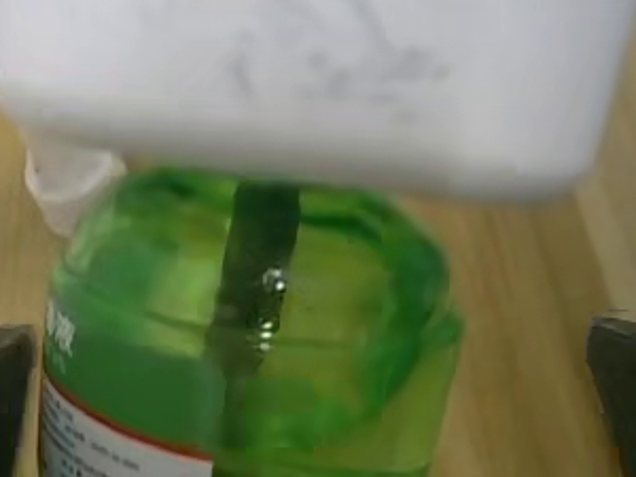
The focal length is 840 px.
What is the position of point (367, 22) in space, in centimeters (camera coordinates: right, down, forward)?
(0.3, -1.5, 5.9)

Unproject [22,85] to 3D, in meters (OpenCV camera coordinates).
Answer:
(-0.023, -0.012, 0.064)

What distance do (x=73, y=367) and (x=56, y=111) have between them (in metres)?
0.028

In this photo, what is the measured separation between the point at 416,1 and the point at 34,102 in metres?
0.030

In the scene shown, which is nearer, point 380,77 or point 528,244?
point 380,77

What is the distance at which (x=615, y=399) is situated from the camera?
0.098 m

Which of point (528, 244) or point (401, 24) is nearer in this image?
point (401, 24)

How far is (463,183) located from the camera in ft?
0.216

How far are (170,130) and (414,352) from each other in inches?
1.41

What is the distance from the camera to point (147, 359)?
0.245 feet

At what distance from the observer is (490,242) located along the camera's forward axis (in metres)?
0.257

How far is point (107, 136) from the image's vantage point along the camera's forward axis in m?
0.065

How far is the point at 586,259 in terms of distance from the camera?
0.251m

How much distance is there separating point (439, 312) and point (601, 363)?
2.6 cm

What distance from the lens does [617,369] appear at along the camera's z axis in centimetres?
9.8

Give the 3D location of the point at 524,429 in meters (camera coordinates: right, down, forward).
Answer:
(0.054, 0.051, 0.225)

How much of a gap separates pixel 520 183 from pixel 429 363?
2.6 cm

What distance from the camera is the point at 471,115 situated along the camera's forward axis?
0.205 ft

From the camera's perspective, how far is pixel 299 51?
0.059 meters
